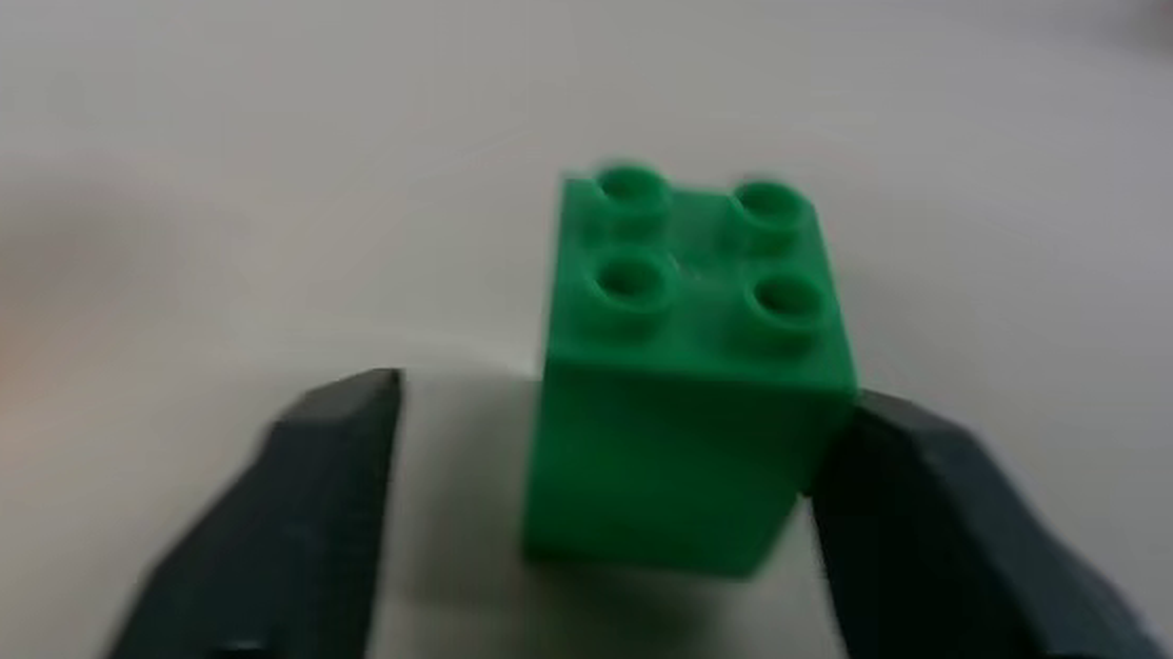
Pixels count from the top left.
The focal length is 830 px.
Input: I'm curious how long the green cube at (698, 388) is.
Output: 4.7 centimetres
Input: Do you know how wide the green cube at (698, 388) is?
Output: 3.1 centimetres
